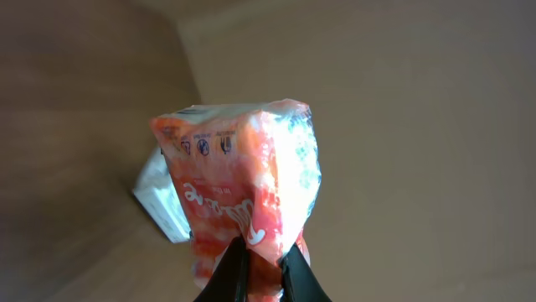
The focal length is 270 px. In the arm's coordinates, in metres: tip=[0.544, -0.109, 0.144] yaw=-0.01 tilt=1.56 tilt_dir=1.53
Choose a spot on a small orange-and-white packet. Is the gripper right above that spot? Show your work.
Small orange-and-white packet: pixel (244, 184)
Spot straight below the gripper: left of the picture
Gap right in the picture ≈ -0.031 m (measured parallel to the ground, though from here the point appears right of the landing spot)
Gap up in the picture ≈ -0.004 m
Picture right, in the arm's axes = (cos(yaw), sin(yaw)) = (cos(-0.01), sin(-0.01)) = (1.000, -0.010)
Picture up, in the arm's axes = (-sin(yaw), cos(yaw)) = (0.010, 1.000)
Move = gap right × picture right + gap up × picture up = -0.031 × (1.000, -0.010) + (-0.004) × (0.010, 1.000) = (-0.031, -0.004) m
New position = tip + move = (0.544, -0.109) + (-0.031, -0.004) = (0.513, -0.113) m
Length of the move = √((-0.031)² + (-0.004)²) = 0.031 m
Lined up (within 0.02 m)? 0.031 ≥ 0.02, so no
